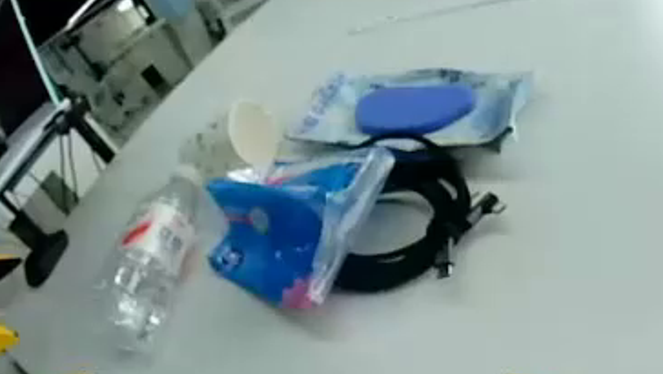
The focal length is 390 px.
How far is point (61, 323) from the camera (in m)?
0.364
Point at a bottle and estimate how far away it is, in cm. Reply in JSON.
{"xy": [141, 280], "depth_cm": 27.1}
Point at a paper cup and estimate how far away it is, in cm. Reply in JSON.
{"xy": [241, 139], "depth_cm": 33.2}
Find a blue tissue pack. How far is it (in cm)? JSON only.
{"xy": [294, 221], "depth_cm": 23.8}
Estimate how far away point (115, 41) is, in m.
4.297
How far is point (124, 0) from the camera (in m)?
4.211
